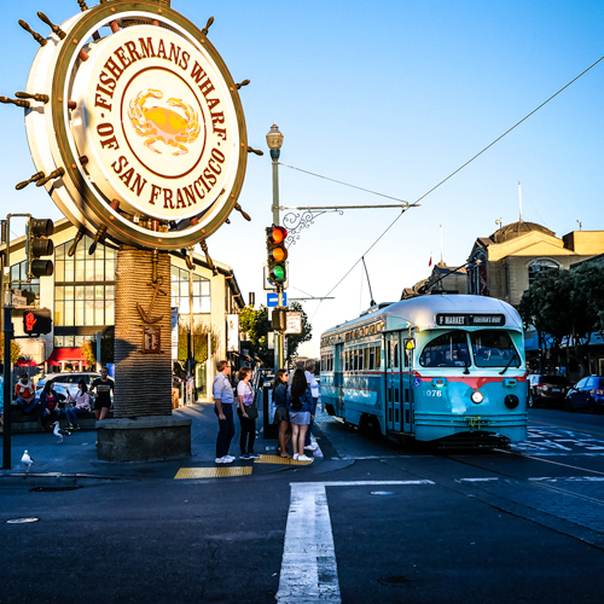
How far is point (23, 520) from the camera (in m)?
9.51
